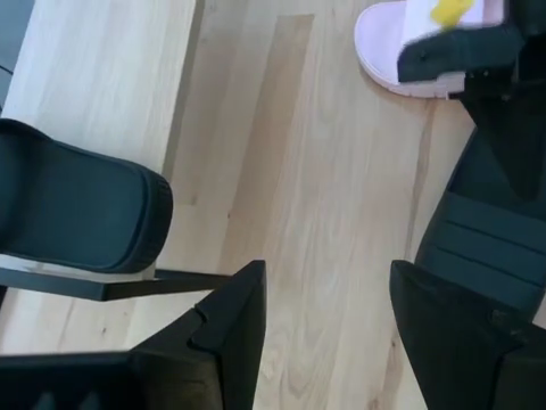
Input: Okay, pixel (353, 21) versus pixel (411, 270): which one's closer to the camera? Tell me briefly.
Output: That would be pixel (411, 270).
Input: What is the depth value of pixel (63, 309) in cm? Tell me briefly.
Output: It's 45.9 centimetres away.
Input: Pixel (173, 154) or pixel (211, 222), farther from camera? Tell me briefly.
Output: That's pixel (211, 222).
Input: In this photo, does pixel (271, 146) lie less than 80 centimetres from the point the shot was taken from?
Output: yep
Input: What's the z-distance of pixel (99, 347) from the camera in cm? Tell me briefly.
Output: About 42.6 centimetres from the camera.
